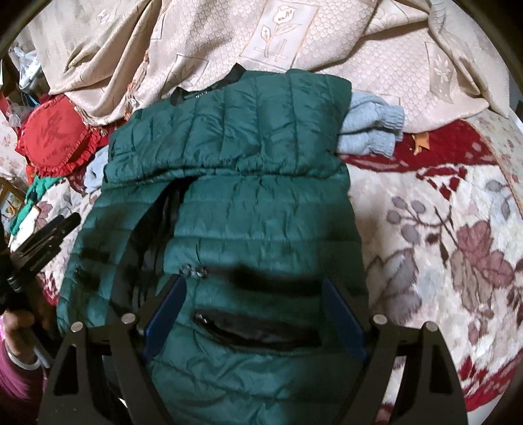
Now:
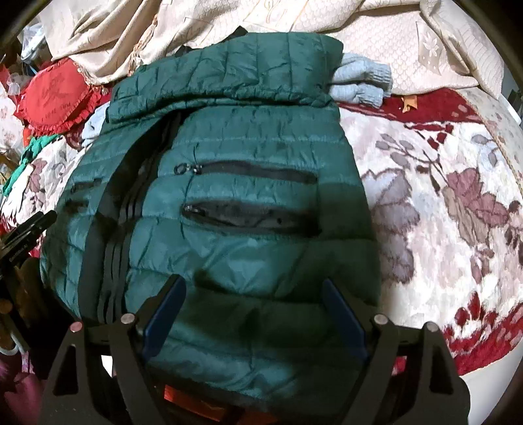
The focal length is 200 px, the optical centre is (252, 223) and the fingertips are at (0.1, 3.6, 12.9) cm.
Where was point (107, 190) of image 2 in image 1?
[117, 275]
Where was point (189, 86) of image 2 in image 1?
[184, 157]
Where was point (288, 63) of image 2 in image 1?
[293, 123]
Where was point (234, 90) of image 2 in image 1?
[234, 163]
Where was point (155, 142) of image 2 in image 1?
[157, 222]
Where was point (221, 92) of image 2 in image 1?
[220, 164]
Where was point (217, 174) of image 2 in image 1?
[223, 280]
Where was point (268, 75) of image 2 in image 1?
[270, 140]
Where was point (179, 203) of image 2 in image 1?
[189, 308]
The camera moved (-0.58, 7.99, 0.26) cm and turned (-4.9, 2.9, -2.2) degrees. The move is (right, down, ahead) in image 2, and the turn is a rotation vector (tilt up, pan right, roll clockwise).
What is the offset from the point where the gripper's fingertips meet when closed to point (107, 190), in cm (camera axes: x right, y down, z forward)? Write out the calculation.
In image 1: (117, 275)
Lens distortion: too large to triangulate
Estimated depth ≈ 18.0 cm
Right of the camera ≈ -16.3 cm
Down from the camera ≈ -3.7 cm
From the fingertips = (right, down, depth) - fingertips = (-16.3, -3.7, 18.0) - (0.1, 3.6, 12.9) = (-16.4, -7.3, 5.1) cm
Between the fingers? no
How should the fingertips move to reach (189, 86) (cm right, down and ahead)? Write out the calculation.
In image 1: (184, 157)
Lens distortion: too large to triangulate
Estimated depth ≈ 21.6 cm
Right of the camera ≈ -8.7 cm
Down from the camera ≈ -18.5 cm
From the fingertips = (right, down, depth) - fingertips = (-8.7, -18.5, 21.6) - (0.1, 3.6, 12.9) = (-8.8, -22.1, 8.7) cm
Between the fingers? no
